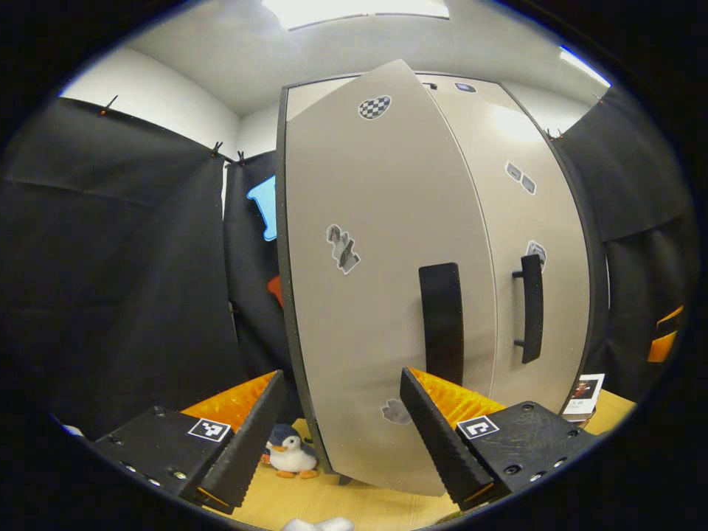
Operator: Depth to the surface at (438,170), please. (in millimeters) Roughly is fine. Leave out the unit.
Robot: 258
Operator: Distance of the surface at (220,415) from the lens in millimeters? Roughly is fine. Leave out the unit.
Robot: 76
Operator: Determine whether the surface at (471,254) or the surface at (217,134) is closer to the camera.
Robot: surface at (471,254)
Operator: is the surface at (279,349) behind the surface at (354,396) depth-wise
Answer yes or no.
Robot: yes
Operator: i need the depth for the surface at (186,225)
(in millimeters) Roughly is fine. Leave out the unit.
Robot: 728
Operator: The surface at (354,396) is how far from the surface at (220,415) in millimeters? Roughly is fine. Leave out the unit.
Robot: 258
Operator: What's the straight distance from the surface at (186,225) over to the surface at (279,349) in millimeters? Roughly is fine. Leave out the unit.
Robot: 707
